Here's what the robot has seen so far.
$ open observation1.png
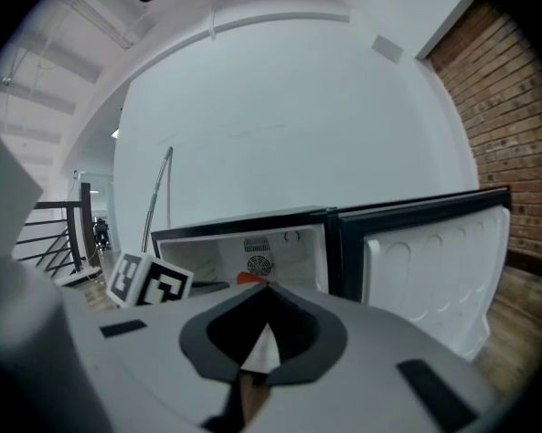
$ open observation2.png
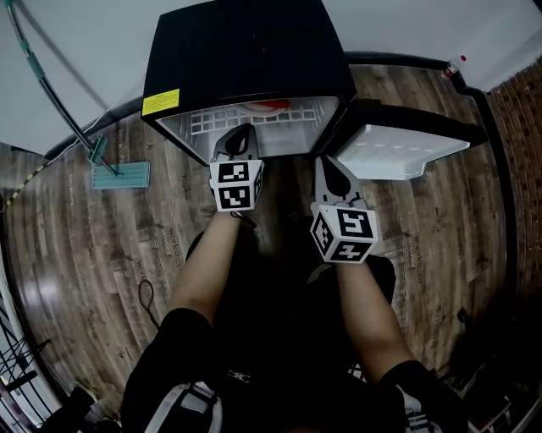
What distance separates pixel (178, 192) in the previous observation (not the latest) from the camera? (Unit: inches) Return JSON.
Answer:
{"result_in": 26.2}
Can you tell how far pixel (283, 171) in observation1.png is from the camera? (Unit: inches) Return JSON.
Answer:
{"result_in": 23.8}
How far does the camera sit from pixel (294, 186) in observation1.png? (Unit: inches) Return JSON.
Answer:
{"result_in": 23.8}
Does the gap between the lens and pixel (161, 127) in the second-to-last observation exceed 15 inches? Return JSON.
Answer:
{"result": true}
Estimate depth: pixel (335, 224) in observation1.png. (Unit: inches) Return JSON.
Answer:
{"result_in": 6.0}
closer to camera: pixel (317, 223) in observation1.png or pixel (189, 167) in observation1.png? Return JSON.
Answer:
{"result": "pixel (317, 223) in observation1.png"}
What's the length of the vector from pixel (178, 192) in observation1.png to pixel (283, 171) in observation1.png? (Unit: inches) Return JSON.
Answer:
{"result_in": 22.8}
